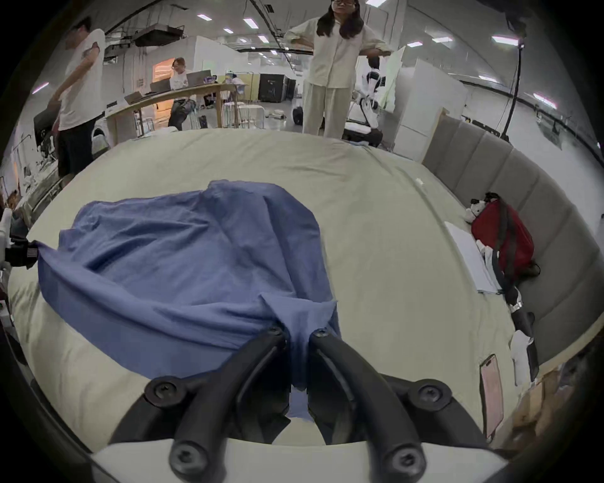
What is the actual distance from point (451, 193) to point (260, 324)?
86.8 cm

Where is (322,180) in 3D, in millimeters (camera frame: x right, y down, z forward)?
(52, -156, 434)

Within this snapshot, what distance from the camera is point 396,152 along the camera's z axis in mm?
2427

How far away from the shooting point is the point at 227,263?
21.9 centimetres

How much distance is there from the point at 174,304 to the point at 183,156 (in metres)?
0.523

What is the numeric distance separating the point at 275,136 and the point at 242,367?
2.596ft

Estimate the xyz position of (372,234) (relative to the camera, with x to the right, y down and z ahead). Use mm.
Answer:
(131, -14, 316)

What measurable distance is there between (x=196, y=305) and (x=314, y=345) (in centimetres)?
14.2

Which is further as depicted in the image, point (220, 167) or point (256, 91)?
point (256, 91)

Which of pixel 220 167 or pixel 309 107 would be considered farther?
pixel 309 107

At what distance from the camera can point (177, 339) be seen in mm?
140

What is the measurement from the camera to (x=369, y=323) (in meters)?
0.199

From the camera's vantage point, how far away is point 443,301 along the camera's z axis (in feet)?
0.750

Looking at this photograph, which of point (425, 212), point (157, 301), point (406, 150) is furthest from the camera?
point (406, 150)

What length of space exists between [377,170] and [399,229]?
31.9 centimetres

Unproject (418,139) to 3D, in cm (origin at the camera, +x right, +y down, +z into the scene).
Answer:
(186.3, -163.1, 216.6)

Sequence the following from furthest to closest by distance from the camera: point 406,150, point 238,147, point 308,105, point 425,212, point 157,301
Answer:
point 406,150, point 308,105, point 238,147, point 425,212, point 157,301

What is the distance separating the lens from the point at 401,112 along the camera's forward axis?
2.043 metres

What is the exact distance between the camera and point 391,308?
8.49 inches

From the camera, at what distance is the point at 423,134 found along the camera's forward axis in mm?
2075

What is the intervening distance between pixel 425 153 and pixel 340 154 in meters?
0.603

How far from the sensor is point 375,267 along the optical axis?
0.263m

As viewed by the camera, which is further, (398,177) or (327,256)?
(398,177)
